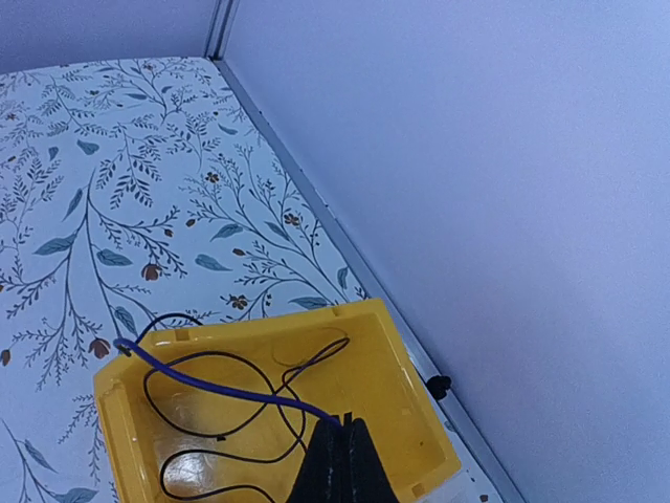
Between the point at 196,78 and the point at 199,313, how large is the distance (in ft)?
1.22

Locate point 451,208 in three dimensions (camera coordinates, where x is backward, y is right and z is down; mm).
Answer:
(-287, 96, -35)

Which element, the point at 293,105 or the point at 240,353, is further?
the point at 293,105

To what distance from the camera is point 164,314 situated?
0.24 metres

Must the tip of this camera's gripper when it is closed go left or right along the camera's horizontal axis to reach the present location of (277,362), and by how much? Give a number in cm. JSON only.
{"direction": "left", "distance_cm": 3.9}

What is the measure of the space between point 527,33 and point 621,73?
0.243ft

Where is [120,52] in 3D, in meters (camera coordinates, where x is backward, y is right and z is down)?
(-0.455, -0.357, -0.325)

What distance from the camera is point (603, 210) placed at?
18.8 cm

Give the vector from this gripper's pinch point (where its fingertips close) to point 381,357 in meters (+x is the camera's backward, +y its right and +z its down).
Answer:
(-0.117, 0.026, 0.014)

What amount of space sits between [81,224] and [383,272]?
29.2 cm

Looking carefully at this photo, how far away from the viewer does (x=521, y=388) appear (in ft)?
0.85

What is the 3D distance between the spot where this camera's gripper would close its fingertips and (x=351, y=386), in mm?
152

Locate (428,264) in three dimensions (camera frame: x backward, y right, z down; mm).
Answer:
(-318, 84, 14)

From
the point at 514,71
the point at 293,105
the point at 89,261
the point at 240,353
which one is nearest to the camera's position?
the point at 240,353

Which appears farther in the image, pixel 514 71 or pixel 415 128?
pixel 415 128

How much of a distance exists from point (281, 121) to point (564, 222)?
36.8 cm

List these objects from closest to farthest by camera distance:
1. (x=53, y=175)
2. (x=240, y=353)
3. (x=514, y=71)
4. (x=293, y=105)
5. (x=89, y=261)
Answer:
(x=240, y=353)
(x=514, y=71)
(x=89, y=261)
(x=53, y=175)
(x=293, y=105)

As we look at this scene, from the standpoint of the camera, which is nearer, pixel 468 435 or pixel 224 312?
pixel 224 312

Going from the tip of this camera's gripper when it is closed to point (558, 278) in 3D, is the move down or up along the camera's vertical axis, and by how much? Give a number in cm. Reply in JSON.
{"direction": "up", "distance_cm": 3.2}

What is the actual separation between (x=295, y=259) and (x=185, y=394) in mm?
156

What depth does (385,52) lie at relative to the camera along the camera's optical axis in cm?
29.9

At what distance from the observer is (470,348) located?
29.6 centimetres

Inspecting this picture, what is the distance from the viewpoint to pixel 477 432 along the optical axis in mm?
294

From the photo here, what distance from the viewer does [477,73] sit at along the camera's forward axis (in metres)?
0.24

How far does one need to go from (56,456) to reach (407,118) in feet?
1.22

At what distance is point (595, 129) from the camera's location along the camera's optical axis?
180 mm

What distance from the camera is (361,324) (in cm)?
21.7
